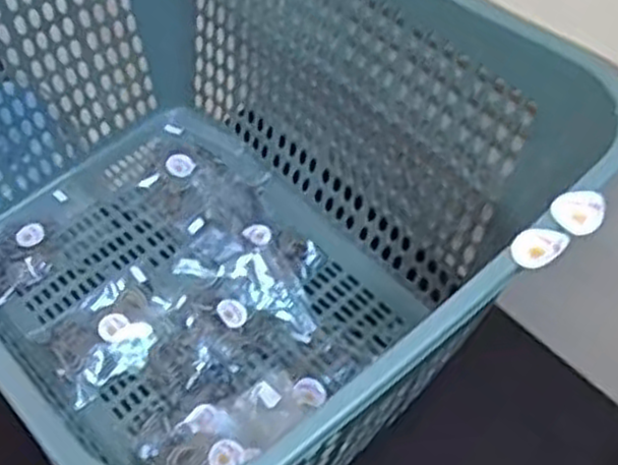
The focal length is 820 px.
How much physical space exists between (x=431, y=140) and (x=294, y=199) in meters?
0.216

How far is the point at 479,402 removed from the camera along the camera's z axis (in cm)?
75.0

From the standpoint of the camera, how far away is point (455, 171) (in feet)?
2.358

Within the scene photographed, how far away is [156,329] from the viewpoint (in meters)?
0.764

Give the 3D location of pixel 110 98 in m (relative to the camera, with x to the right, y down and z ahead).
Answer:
(-0.229, -0.155, 0.917)

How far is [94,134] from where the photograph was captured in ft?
3.063

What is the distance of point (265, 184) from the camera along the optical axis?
0.905 m

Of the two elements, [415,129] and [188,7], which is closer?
[415,129]

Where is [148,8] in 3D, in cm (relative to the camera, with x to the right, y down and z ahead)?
(-17.6, -24.7, 88.0)

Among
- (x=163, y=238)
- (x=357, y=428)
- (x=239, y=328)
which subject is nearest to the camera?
(x=357, y=428)

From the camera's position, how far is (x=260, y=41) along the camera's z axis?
824mm

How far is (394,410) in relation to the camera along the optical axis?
72.8 centimetres

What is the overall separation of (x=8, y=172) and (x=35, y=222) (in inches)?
2.72

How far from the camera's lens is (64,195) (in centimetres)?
88.8

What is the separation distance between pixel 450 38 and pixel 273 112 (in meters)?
0.278

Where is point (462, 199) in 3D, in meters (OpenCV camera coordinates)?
(0.133, -0.029, 0.727)

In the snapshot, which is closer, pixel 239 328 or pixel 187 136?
pixel 239 328

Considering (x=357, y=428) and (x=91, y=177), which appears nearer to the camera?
(x=357, y=428)

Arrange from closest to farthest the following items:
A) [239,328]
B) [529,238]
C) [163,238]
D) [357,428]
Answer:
[529,238], [357,428], [239,328], [163,238]

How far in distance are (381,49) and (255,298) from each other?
0.268 m

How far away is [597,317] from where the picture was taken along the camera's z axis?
2.440 feet

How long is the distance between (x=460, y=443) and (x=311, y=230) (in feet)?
0.854

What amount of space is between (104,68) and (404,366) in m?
0.601
